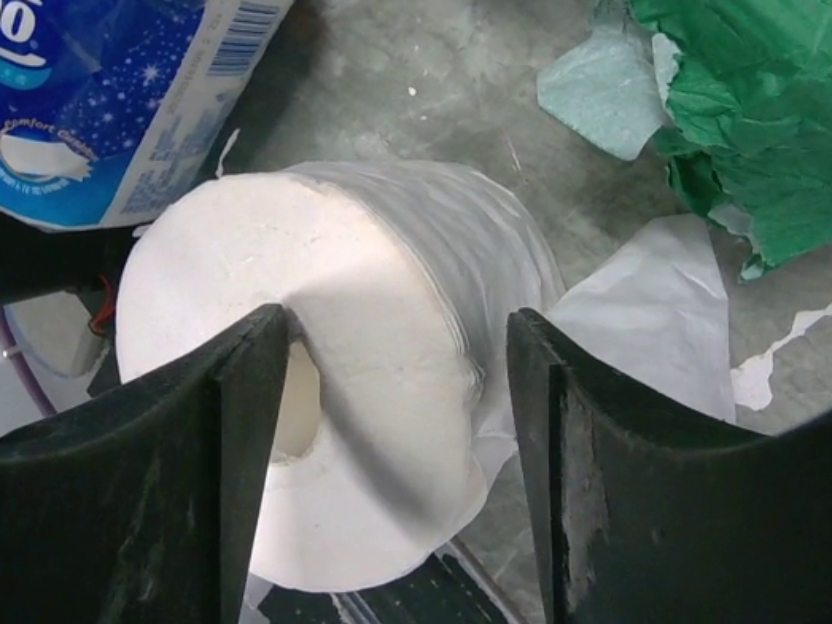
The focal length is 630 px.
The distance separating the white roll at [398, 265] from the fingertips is 2cm.
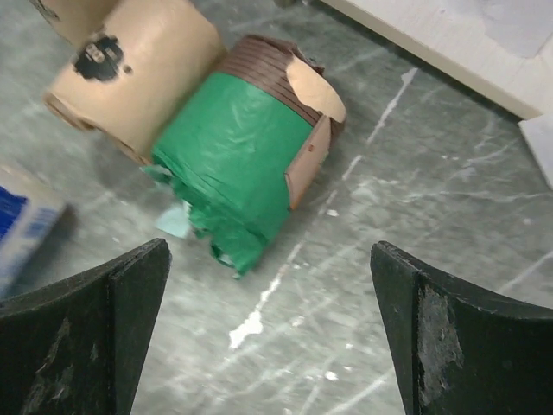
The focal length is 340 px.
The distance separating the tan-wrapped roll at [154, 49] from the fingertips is 20cm.
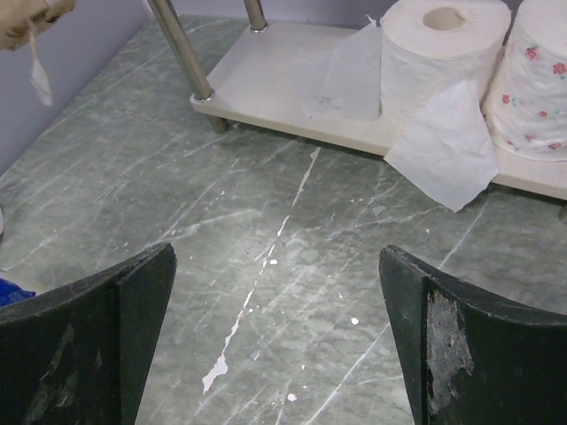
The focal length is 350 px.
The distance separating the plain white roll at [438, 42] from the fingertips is 26cm.
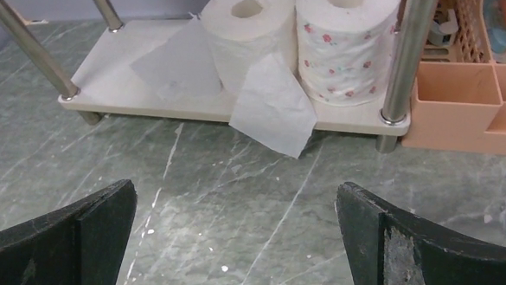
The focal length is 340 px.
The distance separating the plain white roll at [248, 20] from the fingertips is 28cm.
